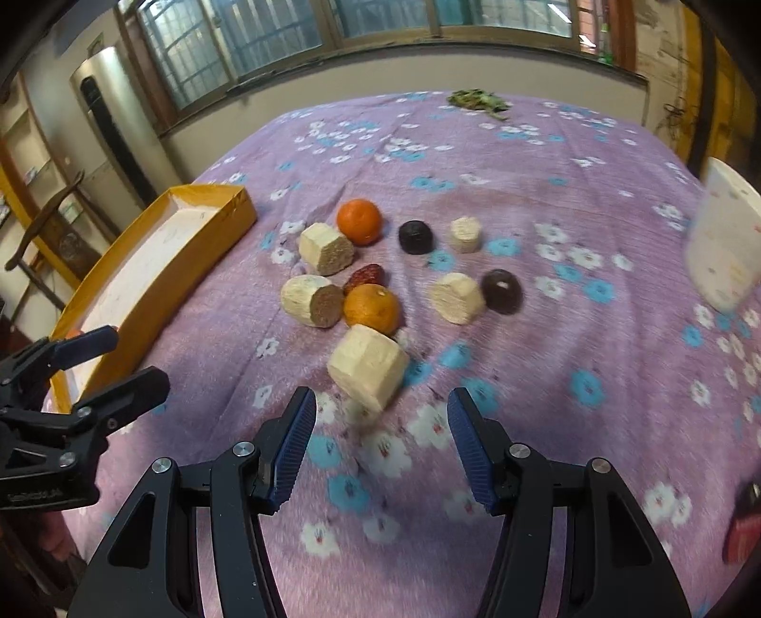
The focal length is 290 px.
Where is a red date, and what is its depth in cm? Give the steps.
Location: (363, 275)
Edge pixels: (345, 283), (385, 272)
Size in pixels = √((385 - 345)² + (283 - 272)²) = 41 px
True size ≈ 2.6 cm
Distance from the camera = focal length · true size / size in pixels = 290 · 2.6 / 41 = 18.4 cm
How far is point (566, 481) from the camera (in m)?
0.06
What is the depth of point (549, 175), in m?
0.24
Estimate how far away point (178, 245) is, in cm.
30.0
